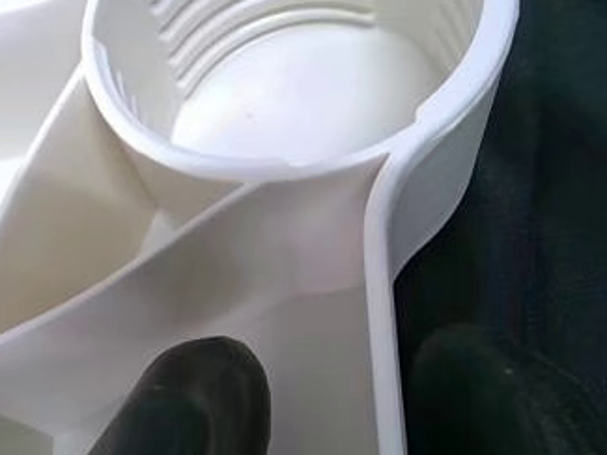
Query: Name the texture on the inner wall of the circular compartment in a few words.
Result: Raised horizontal ridges
Query: Which is further into the scene, the point at (316, 230) or the threaded corner socket at (297, 13)?
Result: It's the threaded corner socket at (297, 13).
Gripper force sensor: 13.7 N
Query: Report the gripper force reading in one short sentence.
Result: The gripper force reading is 13.7 N.
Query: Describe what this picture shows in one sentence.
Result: A close-up of a white plastic tray with a round compartment and several angled dividers, against a dark background, with dark gripper fingertips at the bottom.
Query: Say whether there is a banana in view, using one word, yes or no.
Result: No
